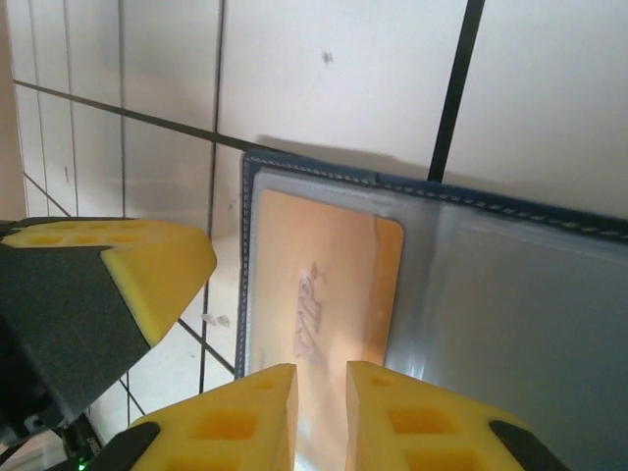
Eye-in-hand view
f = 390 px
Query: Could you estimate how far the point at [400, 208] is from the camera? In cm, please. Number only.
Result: 9.9
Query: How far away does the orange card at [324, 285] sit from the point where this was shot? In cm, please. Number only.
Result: 11.7
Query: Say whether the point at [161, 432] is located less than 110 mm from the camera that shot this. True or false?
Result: true
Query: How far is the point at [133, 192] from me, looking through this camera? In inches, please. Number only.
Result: 9.0
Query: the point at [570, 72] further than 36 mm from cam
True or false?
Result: true
